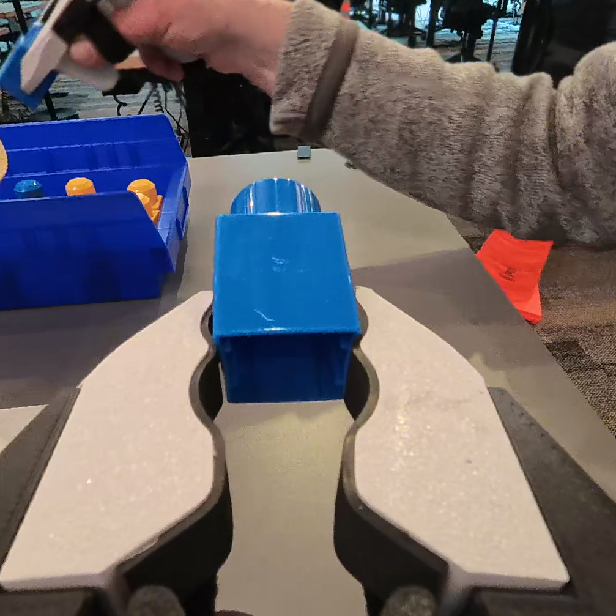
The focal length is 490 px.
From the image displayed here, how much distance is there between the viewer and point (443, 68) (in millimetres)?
404

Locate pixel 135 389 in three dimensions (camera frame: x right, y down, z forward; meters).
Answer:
(-0.032, 0.015, 0.089)

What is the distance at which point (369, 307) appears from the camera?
11.7 cm

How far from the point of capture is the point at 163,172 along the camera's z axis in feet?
1.82

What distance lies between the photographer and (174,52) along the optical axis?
41.2 centimetres

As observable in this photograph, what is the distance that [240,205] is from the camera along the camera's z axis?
13.3cm

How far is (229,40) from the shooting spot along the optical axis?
15.30 inches

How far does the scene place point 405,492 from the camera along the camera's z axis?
0.235 feet

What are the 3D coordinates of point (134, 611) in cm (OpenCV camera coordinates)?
(-2.0, 3.5, 5.4)

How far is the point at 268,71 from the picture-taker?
0.41 metres

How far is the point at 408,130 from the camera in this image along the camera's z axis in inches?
15.81

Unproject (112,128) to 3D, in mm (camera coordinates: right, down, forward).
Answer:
(-210, -190, 528)
